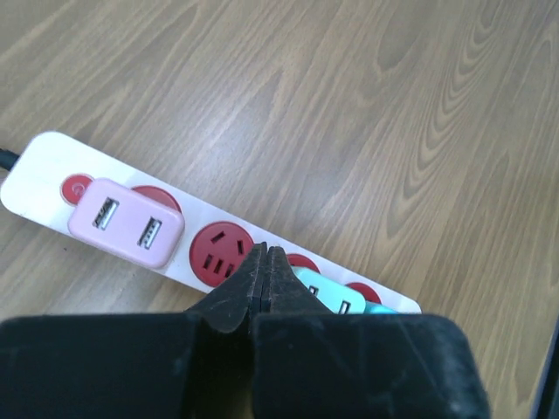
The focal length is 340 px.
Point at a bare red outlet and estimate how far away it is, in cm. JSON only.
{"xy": [220, 246], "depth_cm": 18.8}
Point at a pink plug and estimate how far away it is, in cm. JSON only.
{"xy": [113, 218], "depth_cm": 13.2}
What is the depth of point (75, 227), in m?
0.13
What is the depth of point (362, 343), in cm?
3.3
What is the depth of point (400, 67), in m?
0.29
